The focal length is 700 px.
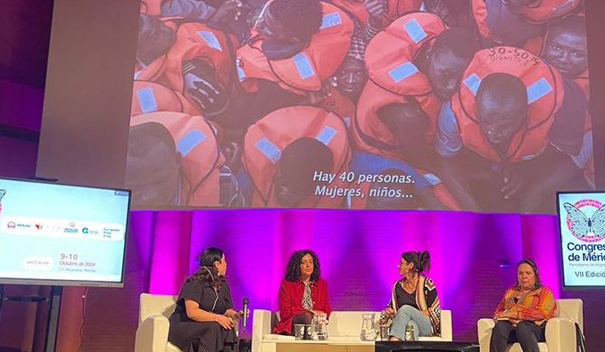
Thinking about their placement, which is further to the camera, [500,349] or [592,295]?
[592,295]

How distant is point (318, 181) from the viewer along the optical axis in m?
5.59

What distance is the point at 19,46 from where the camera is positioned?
670 centimetres

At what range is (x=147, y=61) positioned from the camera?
19.3 feet

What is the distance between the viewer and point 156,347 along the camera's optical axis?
14.6ft

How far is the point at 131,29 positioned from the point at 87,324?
268 centimetres

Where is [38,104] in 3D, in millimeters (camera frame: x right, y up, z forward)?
(-2426, 663, 6683)

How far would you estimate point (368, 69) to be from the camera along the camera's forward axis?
5.73 metres

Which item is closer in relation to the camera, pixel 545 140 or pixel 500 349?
pixel 500 349

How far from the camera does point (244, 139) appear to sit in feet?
18.7

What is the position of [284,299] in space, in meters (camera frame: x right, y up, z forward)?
(-0.12, -0.86, 4.91)

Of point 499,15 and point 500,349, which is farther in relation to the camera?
point 499,15

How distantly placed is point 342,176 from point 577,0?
8.17ft

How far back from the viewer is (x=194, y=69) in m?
5.84

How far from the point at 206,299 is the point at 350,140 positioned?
71.5 inches

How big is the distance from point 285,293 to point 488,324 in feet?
4.67

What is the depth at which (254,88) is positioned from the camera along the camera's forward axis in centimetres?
577

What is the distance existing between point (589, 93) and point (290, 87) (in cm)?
245

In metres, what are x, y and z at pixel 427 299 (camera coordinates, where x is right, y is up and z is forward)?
(0.87, -0.86, 4.78)

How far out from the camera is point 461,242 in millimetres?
6410

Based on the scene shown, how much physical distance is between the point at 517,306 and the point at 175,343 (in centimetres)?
224
